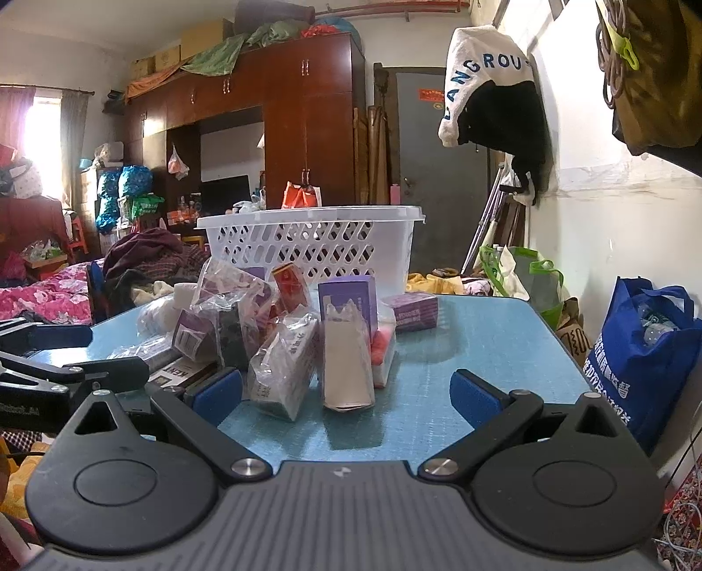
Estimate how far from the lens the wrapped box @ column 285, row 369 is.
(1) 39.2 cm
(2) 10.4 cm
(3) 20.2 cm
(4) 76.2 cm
3
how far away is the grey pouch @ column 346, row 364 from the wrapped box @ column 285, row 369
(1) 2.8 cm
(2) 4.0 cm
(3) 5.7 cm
2
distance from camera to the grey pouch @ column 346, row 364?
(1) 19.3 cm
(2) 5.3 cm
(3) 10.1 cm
1
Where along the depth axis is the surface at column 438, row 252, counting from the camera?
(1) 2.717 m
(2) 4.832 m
1
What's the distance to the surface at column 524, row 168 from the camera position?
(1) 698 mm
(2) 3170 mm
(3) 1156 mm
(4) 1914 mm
3
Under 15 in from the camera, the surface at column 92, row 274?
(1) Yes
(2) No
2
